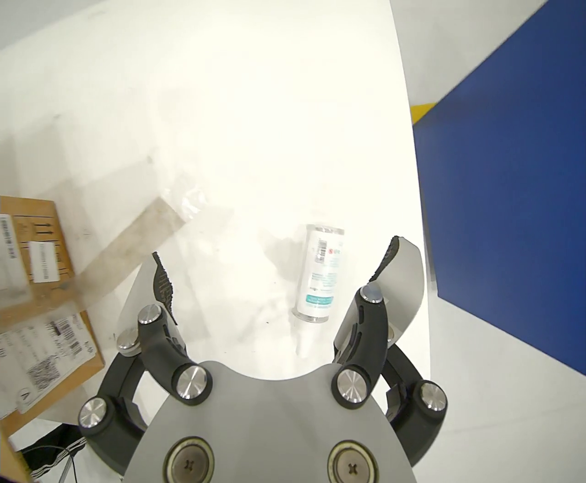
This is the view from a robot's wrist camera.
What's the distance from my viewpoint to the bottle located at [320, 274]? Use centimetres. 20.8 cm
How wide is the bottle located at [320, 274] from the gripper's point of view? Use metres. 0.036 m
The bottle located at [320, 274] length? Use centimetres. 9.4 cm
